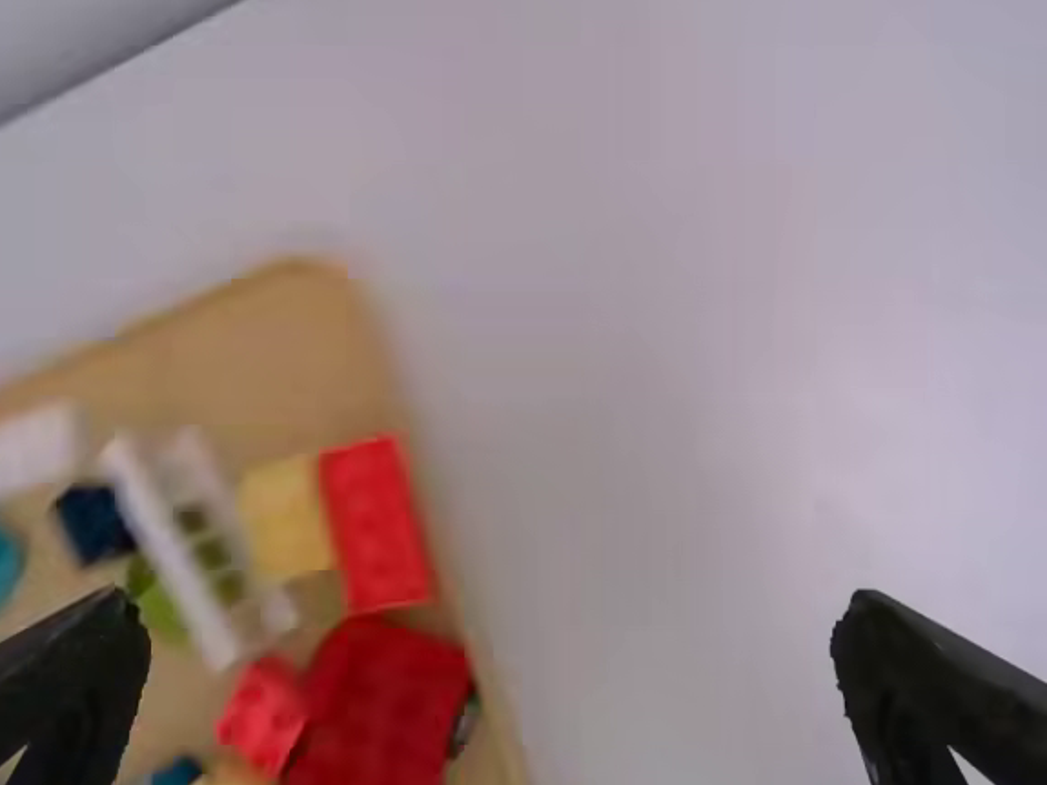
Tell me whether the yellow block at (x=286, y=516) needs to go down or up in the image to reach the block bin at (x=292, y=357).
up

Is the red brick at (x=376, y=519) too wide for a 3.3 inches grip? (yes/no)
no

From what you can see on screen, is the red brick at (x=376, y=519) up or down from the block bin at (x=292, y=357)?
down

